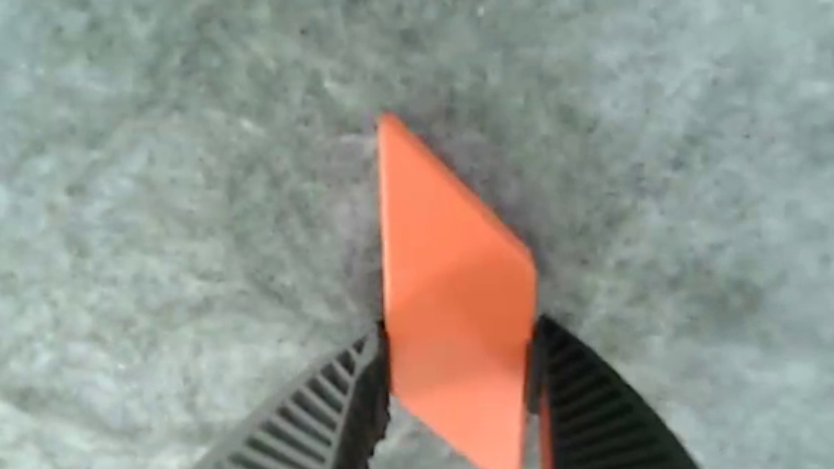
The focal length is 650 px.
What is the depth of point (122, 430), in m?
0.131
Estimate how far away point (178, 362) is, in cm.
12.5
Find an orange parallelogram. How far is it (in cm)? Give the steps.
Pixel: (457, 273)
Edges: (385, 305), (534, 300)
Span in the image = √((534 − 385)² + (305 − 300)²) = 149 px
Actual span ≈ 2.7 cm
Distance from the camera = focal length × actual span ÷ span in the image = 650 × 2.7 ÷ 149 = 11.8 cm
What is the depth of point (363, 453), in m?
0.103
